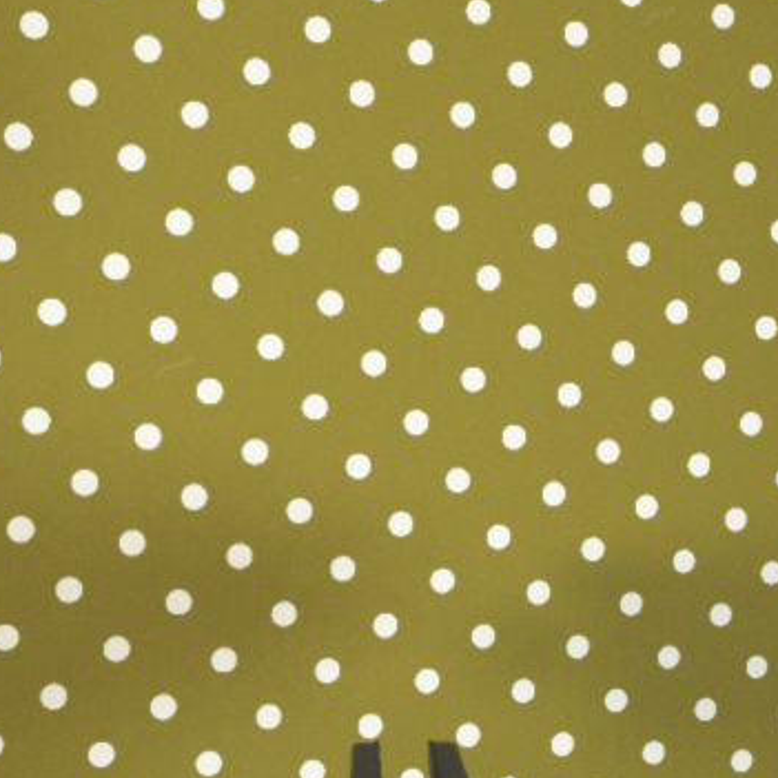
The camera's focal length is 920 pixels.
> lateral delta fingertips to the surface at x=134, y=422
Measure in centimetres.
6.0 cm left
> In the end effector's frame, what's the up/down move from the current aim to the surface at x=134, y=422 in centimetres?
2.2 cm up
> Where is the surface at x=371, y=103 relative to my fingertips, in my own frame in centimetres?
0.1 cm left, then 9.7 cm up, then 12.7 cm forward
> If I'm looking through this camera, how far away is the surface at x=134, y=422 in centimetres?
22.6 cm
